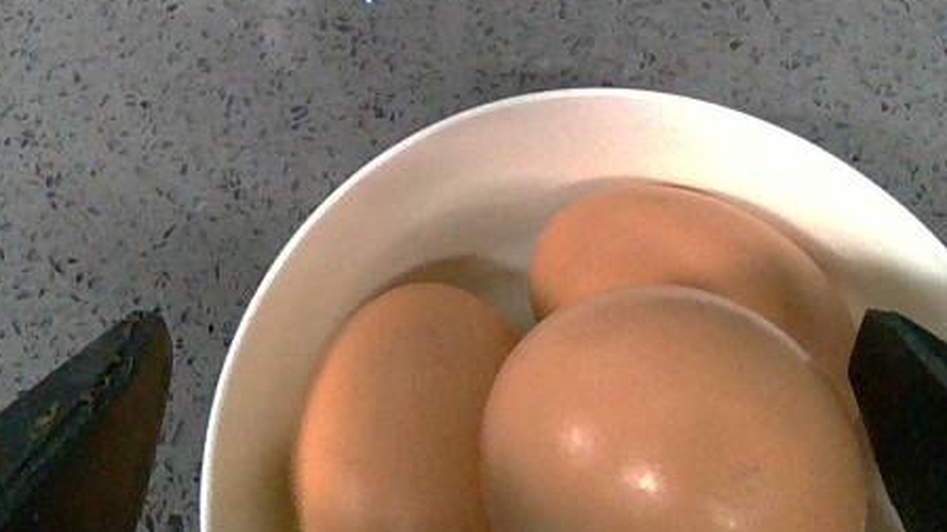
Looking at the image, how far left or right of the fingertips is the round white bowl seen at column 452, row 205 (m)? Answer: left 0.004 m
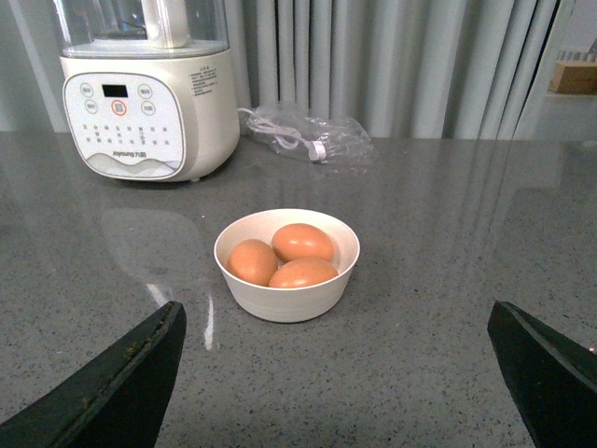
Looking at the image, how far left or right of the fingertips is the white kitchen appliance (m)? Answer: left 0.184 m
